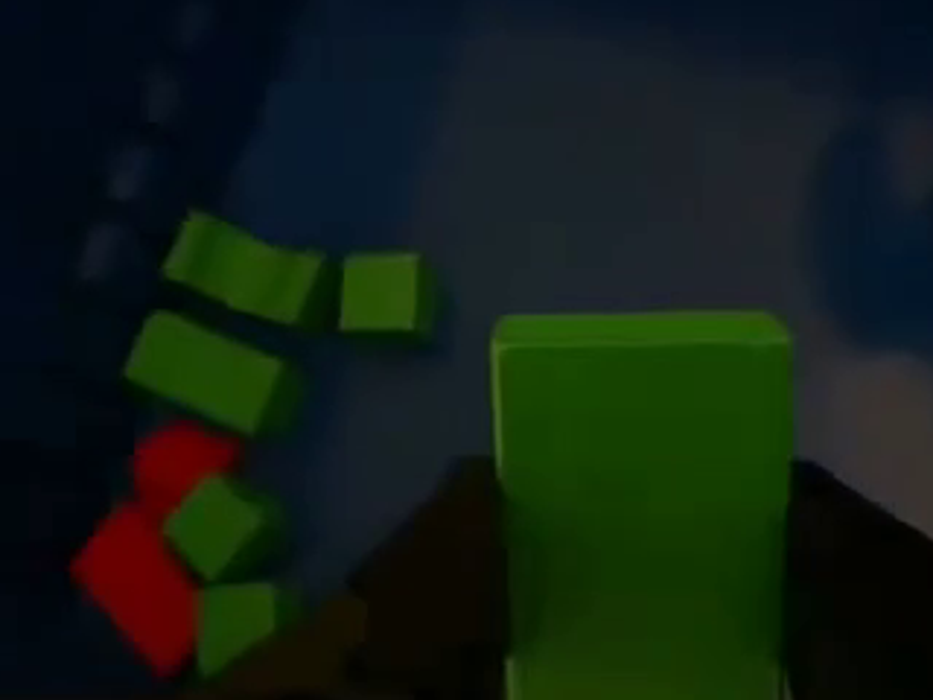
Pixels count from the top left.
Prompt: Should a planner that only sees the right half of the picture be able to grasp the greenish rectangular block at pixel 240,269?
Response: No.

Prompt: Would tapping the red block at pixel 129,573 from the left move it closer to the middle of the image?
Response: Yes.

Prompt: To push the green block at pixel 199,368 off the nearer of the photo's left and right edges, which side of it do I poke, right or left?
Response: Right.

